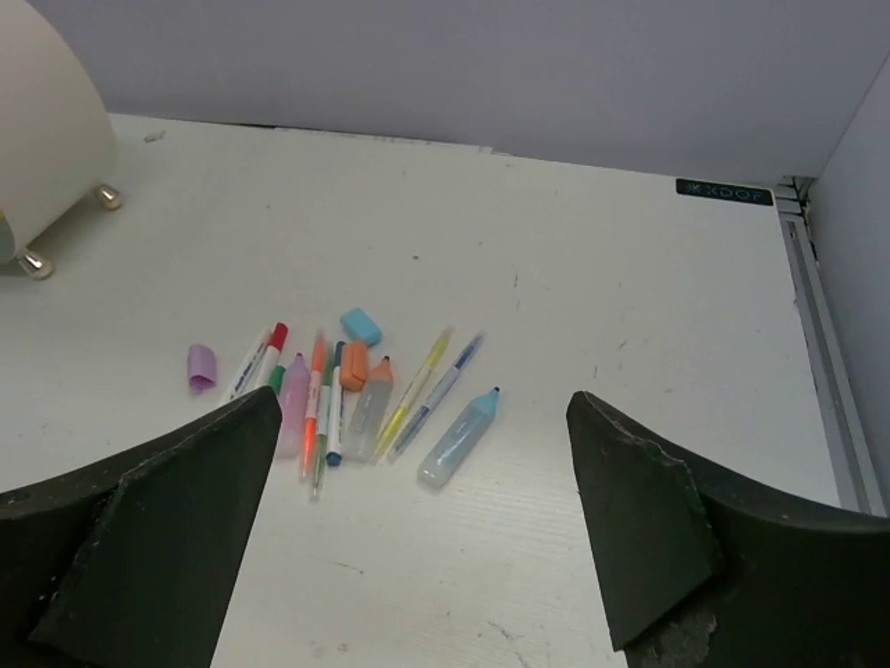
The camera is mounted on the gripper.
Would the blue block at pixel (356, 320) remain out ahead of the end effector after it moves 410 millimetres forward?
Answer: No.
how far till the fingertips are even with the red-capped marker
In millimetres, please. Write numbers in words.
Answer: Two hundred fifty millimetres.
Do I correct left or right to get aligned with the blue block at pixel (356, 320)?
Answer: Left.
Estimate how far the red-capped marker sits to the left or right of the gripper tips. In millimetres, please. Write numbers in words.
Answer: Left by one hundred fifty-three millimetres.
